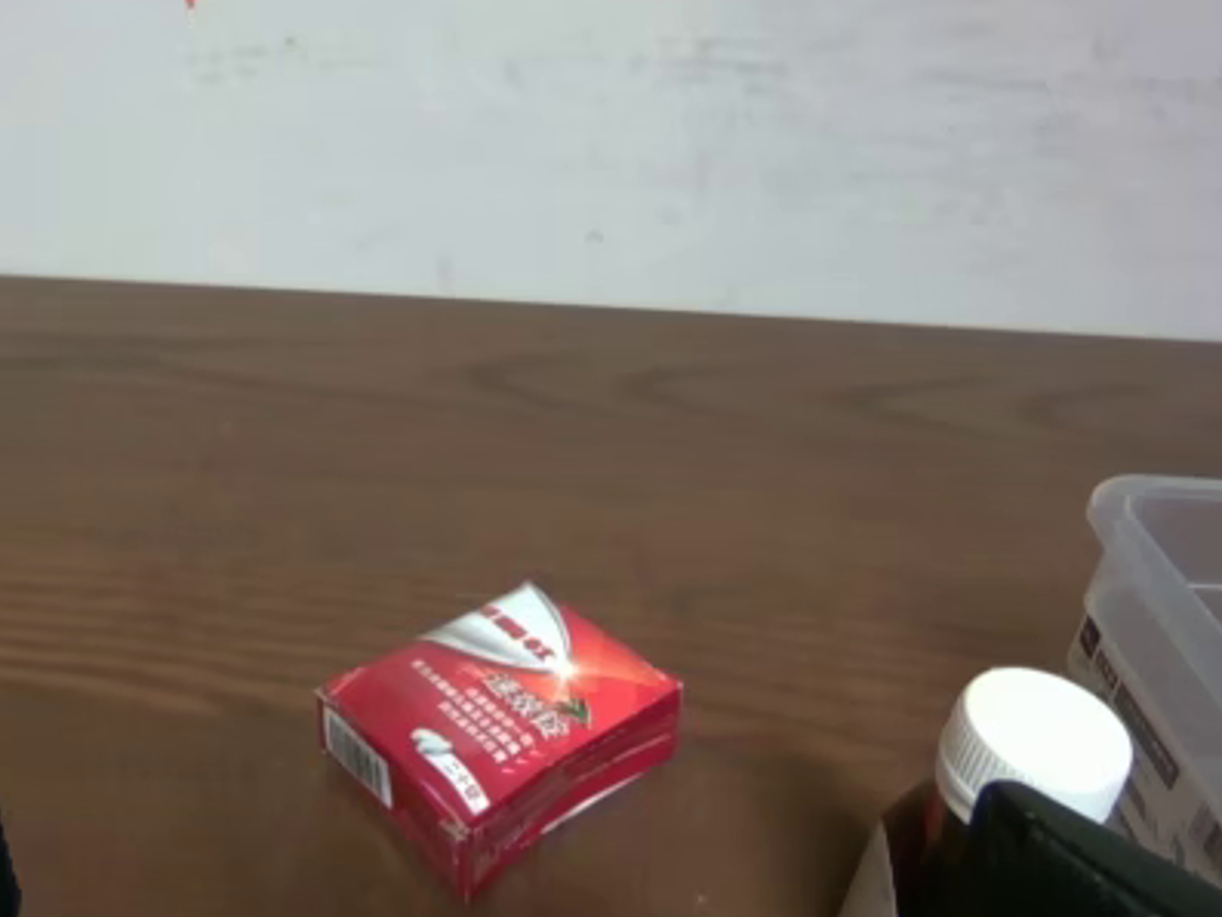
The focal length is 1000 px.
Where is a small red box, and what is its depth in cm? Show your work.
Pixel: (494, 727)
Endpoints: (382, 802), (612, 641)
Apparent size = √((612 − 382)² + (802 − 641)²) = 281 px
True size ≈ 8.4 cm
Distance from the camera = focal length × true size / apparent size = 1000 × 8.4 / 281 = 29.9 cm
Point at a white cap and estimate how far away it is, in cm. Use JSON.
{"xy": [1032, 733], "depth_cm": 18.4}
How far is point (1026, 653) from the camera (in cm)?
36.3
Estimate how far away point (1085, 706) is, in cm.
18.8
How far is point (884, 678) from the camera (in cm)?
35.1
